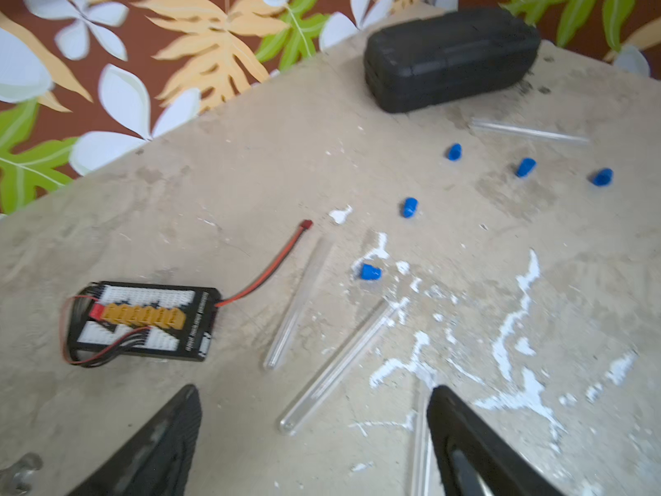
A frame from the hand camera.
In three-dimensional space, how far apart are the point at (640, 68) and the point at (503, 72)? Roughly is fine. 311 millimetres
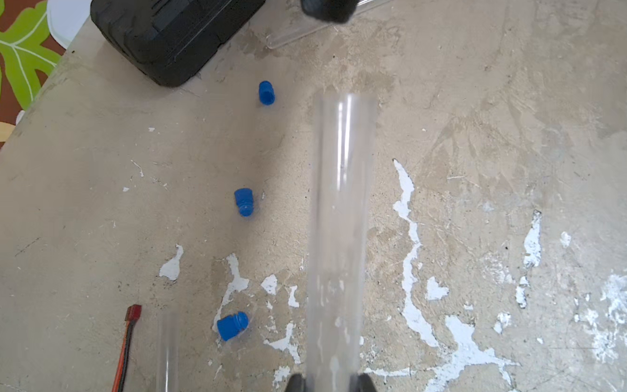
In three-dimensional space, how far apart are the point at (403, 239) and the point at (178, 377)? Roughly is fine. 202 millimetres
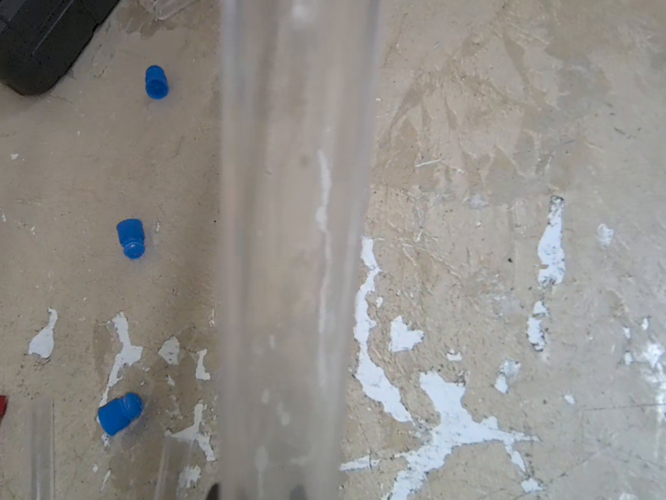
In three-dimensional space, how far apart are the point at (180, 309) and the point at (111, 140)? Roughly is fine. 147 millimetres
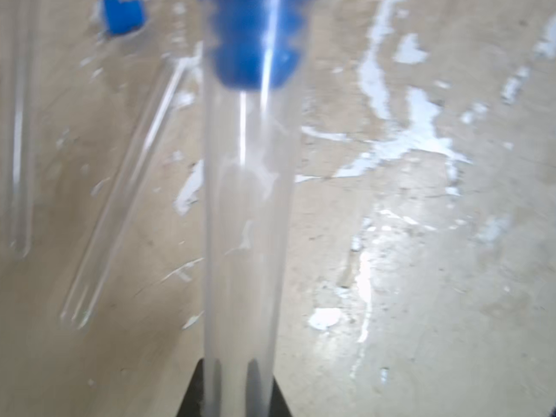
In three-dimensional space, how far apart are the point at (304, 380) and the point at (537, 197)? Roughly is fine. 153 millimetres
